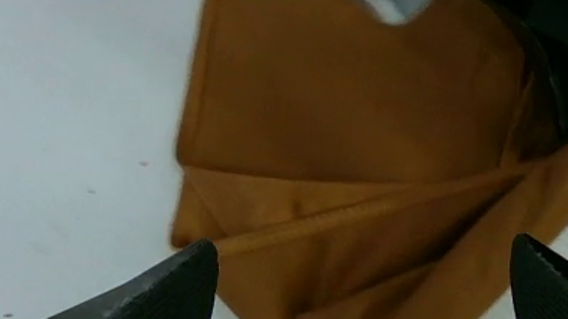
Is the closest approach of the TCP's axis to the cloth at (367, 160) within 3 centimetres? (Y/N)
N
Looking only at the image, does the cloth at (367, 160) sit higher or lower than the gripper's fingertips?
higher
